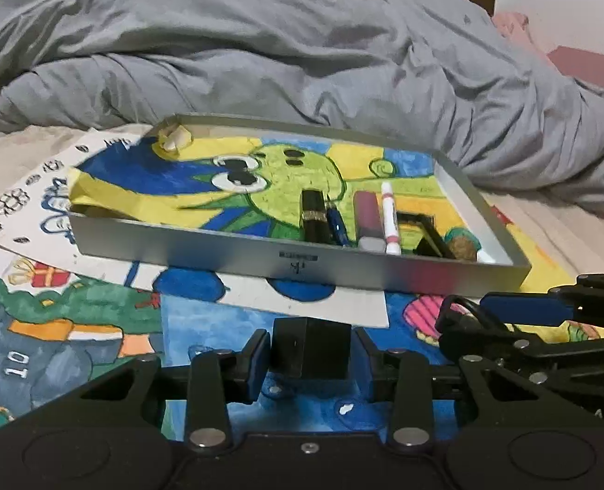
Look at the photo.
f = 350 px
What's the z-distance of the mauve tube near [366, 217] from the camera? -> 28.7 cm
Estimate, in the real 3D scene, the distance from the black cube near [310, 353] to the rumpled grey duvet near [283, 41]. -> 42.3 cm
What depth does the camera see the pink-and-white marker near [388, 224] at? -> 28.7 cm
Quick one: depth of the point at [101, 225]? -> 20.7 cm
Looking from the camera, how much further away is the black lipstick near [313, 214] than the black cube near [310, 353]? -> 13.2 cm
